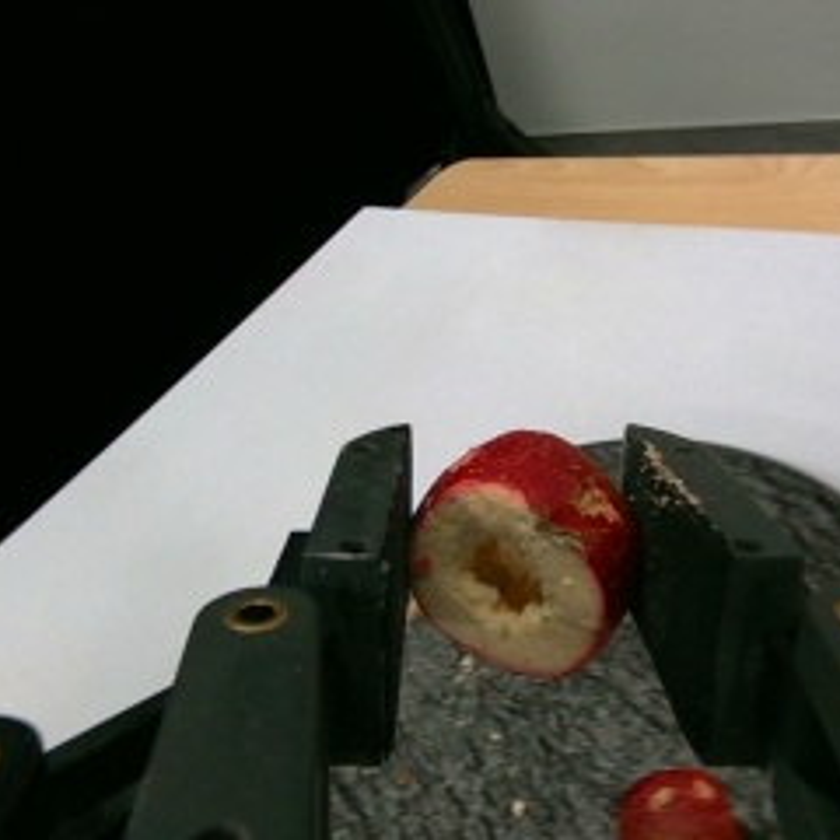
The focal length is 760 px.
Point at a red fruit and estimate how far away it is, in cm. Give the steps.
Pixel: (673, 806)
Opposite edges: (621, 803), (729, 803)
Size in pixels = 729 - 621 = 108 px
Real size: about 2.6 cm
Depth = focal length * real size / size in pixels = 760 * 2.6 / 108 = 18.3 cm
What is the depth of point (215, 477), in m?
0.427
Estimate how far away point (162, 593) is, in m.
0.380
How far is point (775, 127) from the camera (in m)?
1.277
